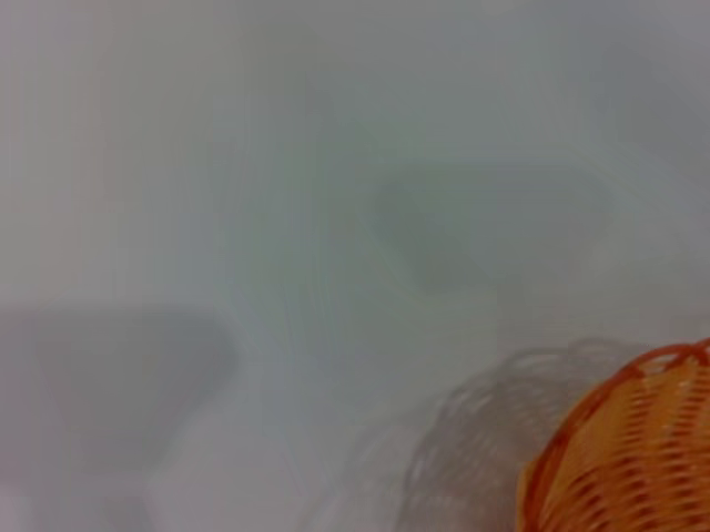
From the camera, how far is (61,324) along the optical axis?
0.208 metres

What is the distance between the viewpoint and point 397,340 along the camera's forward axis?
0.807ft

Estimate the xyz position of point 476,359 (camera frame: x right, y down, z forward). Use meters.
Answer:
(0.048, 0.034, 0.254)

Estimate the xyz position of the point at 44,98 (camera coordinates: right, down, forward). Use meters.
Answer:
(-0.103, -0.058, 0.233)

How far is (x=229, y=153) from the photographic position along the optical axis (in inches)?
9.87

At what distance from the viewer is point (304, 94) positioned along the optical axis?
273mm

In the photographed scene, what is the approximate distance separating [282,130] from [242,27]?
0.049m

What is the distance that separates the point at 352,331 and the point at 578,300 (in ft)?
0.341

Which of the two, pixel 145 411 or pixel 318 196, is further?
pixel 318 196

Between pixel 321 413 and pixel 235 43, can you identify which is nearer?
pixel 321 413

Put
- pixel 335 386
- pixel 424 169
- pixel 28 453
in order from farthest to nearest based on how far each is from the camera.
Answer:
pixel 424 169, pixel 335 386, pixel 28 453

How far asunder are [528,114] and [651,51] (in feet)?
0.341

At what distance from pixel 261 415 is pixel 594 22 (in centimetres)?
27.2

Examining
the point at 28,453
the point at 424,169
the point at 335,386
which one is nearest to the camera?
the point at 28,453

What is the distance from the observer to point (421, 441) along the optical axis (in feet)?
0.770

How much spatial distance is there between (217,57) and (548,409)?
0.611 ft

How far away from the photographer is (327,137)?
269 mm

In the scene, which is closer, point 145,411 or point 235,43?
point 145,411

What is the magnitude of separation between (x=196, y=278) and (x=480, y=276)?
112mm

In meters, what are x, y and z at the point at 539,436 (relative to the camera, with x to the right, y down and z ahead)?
(0.071, 0.062, 0.252)

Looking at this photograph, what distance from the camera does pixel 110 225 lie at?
225mm

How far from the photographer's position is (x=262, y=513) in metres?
0.207

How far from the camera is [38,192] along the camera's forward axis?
220 mm
